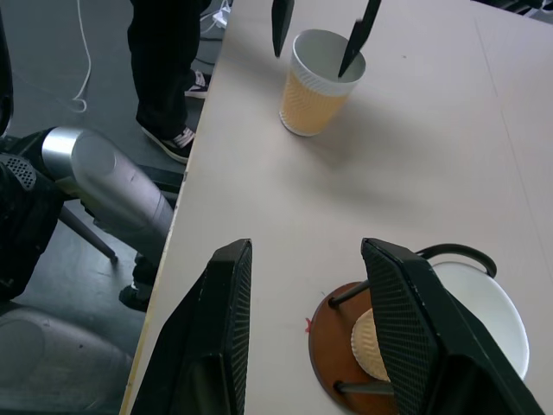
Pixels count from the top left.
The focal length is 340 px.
how wide would u say the loose paper cup is
0.061 m
Can you tell how far the loose paper cup is from the camera?
0.295 m
